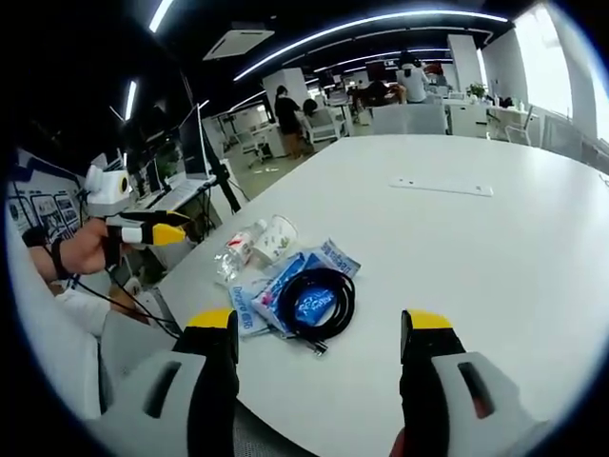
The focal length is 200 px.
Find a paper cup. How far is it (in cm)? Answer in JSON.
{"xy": [280, 233], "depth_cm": 37.5}
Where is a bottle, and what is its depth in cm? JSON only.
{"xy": [231, 259], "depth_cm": 38.6}
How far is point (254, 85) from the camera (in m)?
4.12
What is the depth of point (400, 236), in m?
0.35
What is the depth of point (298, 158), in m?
3.82
